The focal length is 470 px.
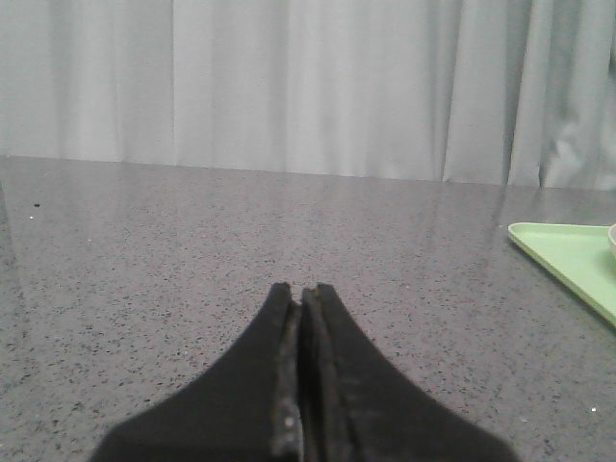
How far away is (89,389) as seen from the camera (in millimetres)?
250

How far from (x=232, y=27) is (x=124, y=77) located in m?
0.182

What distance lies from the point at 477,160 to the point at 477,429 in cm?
76.0

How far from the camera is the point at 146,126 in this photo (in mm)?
750

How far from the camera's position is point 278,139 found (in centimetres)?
75.9

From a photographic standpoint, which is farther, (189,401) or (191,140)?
(191,140)

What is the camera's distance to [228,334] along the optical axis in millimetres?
306

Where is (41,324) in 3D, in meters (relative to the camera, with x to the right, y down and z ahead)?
(-0.172, 0.074, 0.306)

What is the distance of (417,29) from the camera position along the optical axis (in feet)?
2.327

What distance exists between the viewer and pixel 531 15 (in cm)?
70.7

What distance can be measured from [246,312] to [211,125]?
0.476 metres

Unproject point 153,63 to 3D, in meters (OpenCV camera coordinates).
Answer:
(-0.235, -0.222, 0.718)

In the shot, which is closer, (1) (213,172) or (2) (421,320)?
(2) (421,320)

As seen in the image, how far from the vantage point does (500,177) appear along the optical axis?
78.2 centimetres

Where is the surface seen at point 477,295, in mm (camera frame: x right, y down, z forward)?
(136, 69, 382)

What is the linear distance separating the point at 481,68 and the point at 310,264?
0.479 meters

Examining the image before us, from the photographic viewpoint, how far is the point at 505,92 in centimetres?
73.7

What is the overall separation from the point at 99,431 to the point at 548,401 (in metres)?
0.235

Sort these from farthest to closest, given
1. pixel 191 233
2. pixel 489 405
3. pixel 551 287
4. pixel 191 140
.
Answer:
pixel 191 140 → pixel 191 233 → pixel 551 287 → pixel 489 405

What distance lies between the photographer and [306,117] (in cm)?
74.8

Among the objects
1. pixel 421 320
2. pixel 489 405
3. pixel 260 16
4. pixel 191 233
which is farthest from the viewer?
pixel 260 16

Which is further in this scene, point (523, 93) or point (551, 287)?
point (523, 93)
